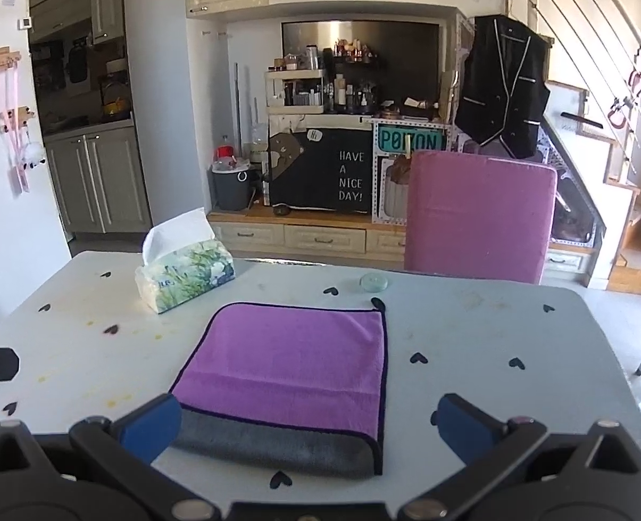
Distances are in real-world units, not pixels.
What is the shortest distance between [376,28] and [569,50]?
1106 millimetres

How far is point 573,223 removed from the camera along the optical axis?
6.381ft

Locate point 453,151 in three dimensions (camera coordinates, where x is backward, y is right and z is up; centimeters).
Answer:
(-189.6, 67.7, 56.7)

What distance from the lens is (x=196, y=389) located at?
49.9cm

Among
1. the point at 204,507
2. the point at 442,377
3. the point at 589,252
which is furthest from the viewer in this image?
the point at 589,252

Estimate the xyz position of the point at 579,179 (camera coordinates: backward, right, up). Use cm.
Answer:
(-180.3, 140.9, 47.9)

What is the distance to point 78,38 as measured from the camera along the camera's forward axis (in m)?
2.334

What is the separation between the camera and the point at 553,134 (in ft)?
5.652

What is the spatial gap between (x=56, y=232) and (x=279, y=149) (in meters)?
1.316

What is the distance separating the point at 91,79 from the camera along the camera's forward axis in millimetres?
2483

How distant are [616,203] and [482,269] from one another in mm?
971

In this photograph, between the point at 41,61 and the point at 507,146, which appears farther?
the point at 41,61

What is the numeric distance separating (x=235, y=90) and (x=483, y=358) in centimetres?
238.1

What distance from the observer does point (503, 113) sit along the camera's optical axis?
1.694 meters

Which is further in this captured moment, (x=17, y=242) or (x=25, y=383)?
(x=17, y=242)

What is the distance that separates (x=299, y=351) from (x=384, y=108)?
1.950m

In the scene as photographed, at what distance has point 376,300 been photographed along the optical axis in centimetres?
68.8

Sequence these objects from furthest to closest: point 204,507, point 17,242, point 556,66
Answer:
point 556,66
point 17,242
point 204,507

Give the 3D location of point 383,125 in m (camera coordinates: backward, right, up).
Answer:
(-1.950, 0.323, 0.702)

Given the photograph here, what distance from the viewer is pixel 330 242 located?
229.2 centimetres

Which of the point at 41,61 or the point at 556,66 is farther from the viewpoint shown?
the point at 41,61

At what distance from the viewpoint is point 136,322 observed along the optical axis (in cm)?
63.7

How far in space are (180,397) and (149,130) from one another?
2120 millimetres
